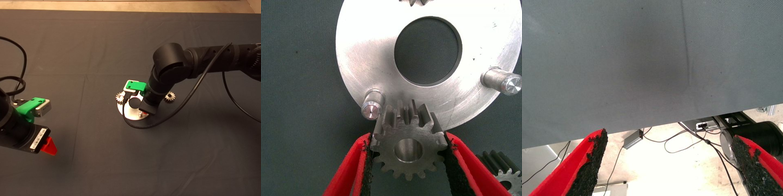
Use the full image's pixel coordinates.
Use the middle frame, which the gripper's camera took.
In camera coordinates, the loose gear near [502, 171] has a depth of 13.5cm.
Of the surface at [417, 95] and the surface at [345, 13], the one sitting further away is the surface at [417, 95].
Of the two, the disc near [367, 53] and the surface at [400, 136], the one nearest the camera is the surface at [400, 136].
